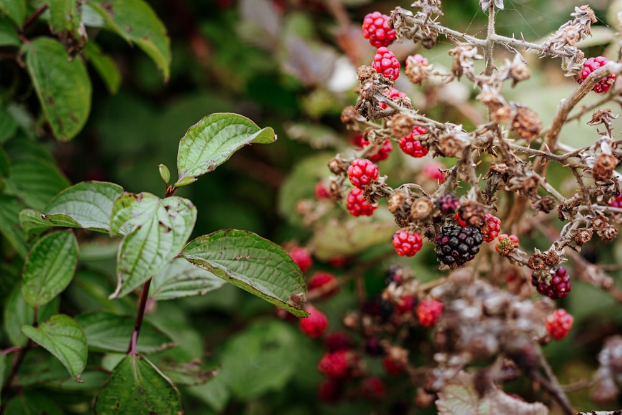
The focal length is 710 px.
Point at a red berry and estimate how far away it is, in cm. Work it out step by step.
Position in the image: (593, 68)
Edges: (588, 59), (608, 90)
Apparent span = sqrt((608 - 588)^2 + (90 - 59)^2) = 37 px
Physical span ≈ 1.5 cm
Distance from the camera = focal length * physical span / apparent span = 710 * 1.5 / 37 = 28.8 cm
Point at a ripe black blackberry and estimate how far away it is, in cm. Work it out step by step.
Position in the image: (457, 244)
Edges: (436, 253), (481, 234)
Apparent span = sqrt((481 - 436)^2 + (253 - 234)^2) = 49 px
Physical span ≈ 1.9 cm
Distance from the camera = focal length * physical span / apparent span = 710 * 1.9 / 49 = 27.5 cm
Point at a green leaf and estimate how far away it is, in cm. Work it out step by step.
Position in the image: (250, 265)
Edges: (194, 239), (303, 292)
Apparent span = sqrt((303 - 194)^2 + (292 - 239)^2) = 121 px
Physical span ≈ 4.8 cm
Distance from the camera = focal length * physical span / apparent span = 710 * 4.8 / 121 = 28.2 cm
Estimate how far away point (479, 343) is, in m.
0.254
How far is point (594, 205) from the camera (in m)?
0.280
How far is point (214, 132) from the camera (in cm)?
28.3
